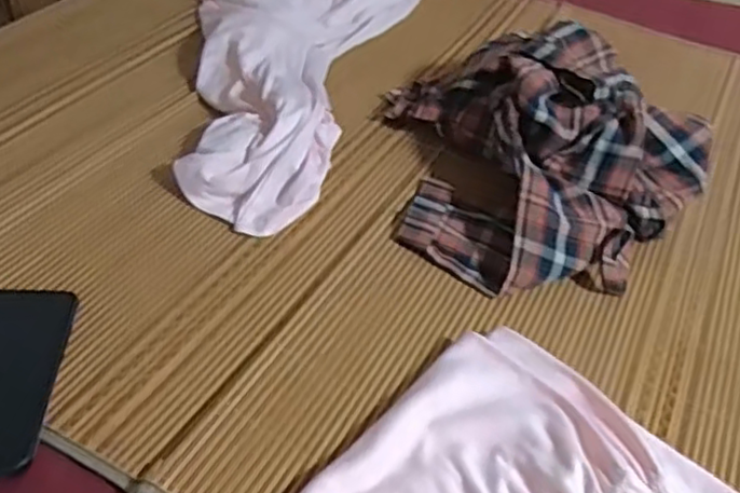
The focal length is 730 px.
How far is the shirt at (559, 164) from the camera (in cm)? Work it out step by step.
Opposite edges: (389, 121), (708, 123)
True size ≈ 32.4 cm
Apparent size = √((708 - 389)² + (123 - 121)²) = 319 px
Depth = focal length × true size / apparent size = 730 × 32.4 / 319 = 74.1 cm
